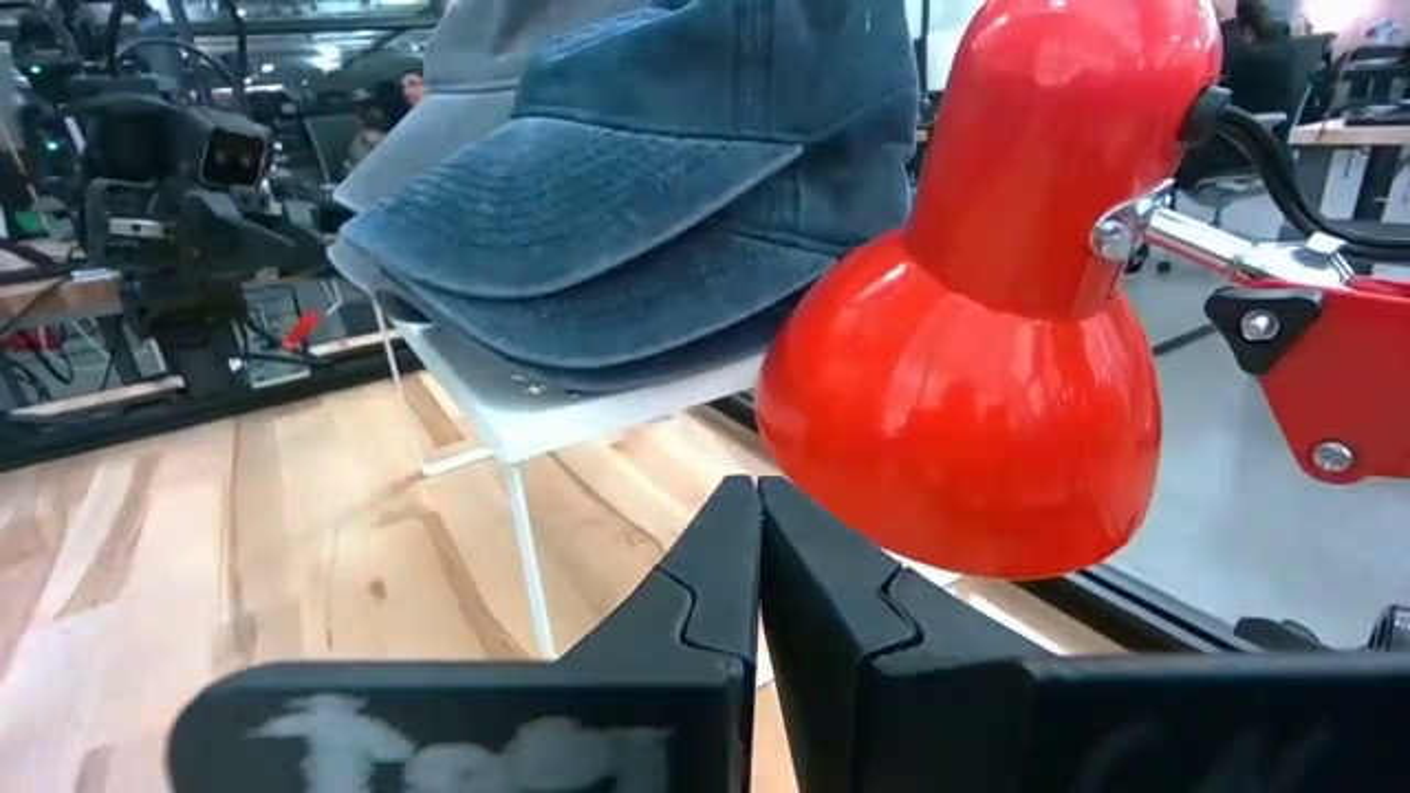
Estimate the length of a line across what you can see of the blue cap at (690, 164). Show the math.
Physical size: about 17.3 cm
Endpoints: (395, 275), (915, 80)
Apparent size = sqrt((915 - 395)^2 + (275 - 80)^2) = 555 px
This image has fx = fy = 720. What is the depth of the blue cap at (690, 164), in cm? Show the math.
Distance from the camera = focal length * physical size / apparent size = 720 * 17.3 / 555 = 22.4 cm
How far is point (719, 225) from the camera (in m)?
0.241
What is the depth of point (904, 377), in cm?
18.2
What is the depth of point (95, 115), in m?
0.506
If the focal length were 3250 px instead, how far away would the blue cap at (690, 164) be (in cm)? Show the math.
Distance from the camera = focal length * physical size / apparent size = 3250 * 17.3 / 555 = 101.3 cm
